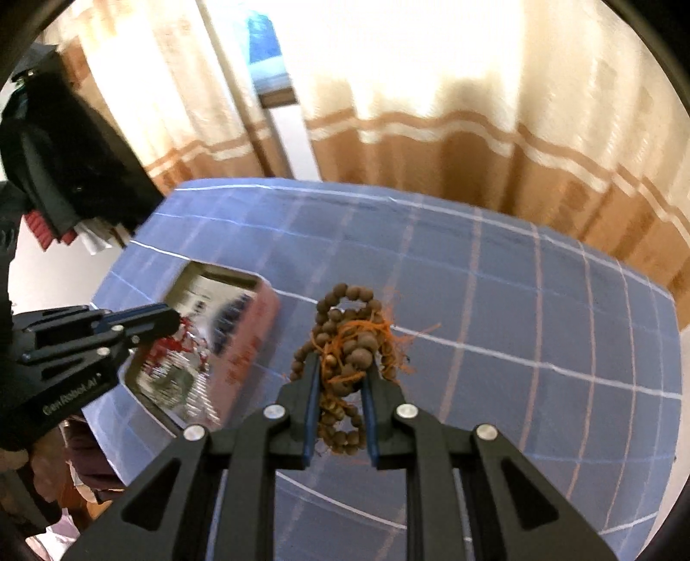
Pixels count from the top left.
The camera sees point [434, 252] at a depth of 30.3 cm.
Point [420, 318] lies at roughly 26.5 cm from the camera.
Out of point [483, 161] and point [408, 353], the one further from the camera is point [483, 161].
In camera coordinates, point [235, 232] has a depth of 39.7 cm.
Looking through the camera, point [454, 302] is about 26.6 cm away.
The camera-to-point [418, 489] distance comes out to 4.7 cm.
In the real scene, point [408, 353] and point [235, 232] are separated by 31.9 cm, point to point.
